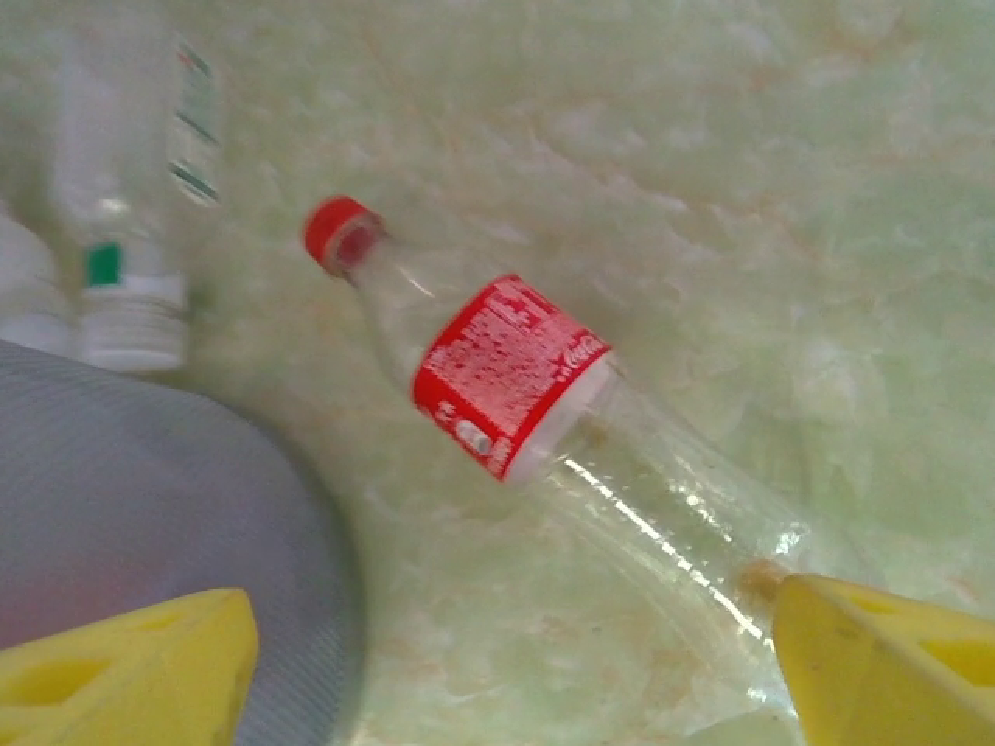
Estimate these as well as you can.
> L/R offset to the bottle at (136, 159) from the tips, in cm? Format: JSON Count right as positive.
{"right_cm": -15.8}
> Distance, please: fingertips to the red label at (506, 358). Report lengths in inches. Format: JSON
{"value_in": 4.4}
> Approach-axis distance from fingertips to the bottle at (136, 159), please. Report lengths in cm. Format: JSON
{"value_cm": 20.1}
